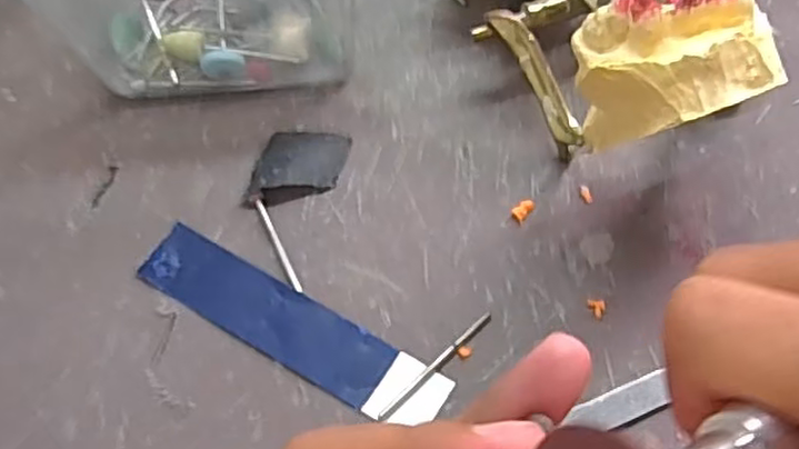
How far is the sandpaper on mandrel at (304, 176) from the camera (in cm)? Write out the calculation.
Edges: (344, 135), (293, 288)
Real size ≈ 5.2 cm
Size in the image = √((344 − 293)² + (288 − 135)²) = 161 px
Focal length ≈ 760 px
Distance from the camera = focal length × real size ÷ size in the image = 760 × 5.2 ÷ 161 = 24.5 cm
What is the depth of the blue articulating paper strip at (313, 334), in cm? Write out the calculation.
Edges: (154, 248), (438, 413)
Real size ≈ 9.8 cm
Size in the image = √((438 − 154)² + (413 − 248)²) = 328 px
Distance from the camera = focal length × real size ÷ size in the image = 760 × 9.8 ÷ 328 = 22.7 cm
